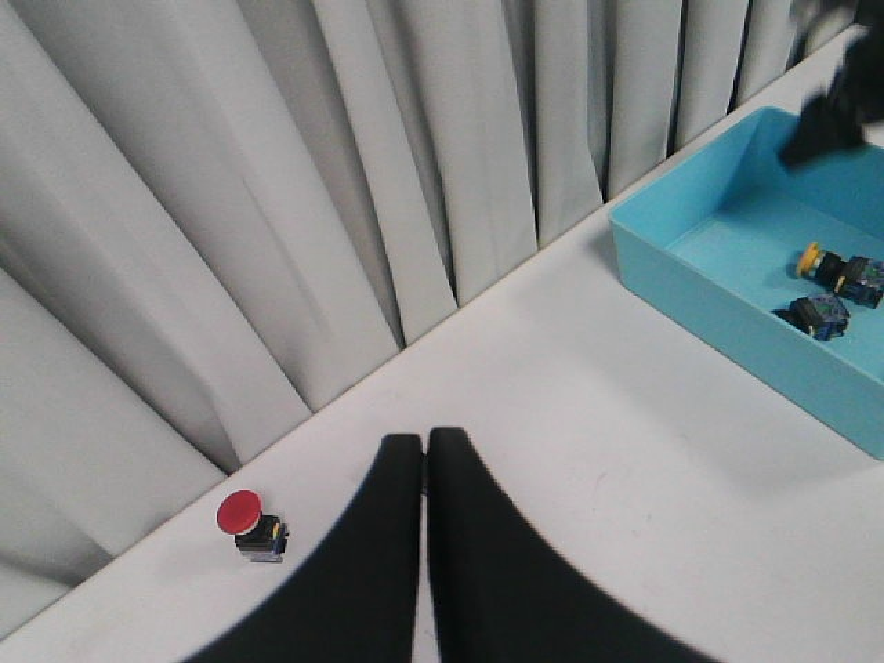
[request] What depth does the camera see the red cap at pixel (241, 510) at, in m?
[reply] roughly 0.575 meters
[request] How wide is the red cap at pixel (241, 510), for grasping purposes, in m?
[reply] roughly 0.037 meters
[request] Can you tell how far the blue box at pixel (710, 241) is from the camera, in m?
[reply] roughly 0.752 meters
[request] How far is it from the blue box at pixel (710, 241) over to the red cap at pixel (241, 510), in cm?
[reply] roughly 55.5 centimeters
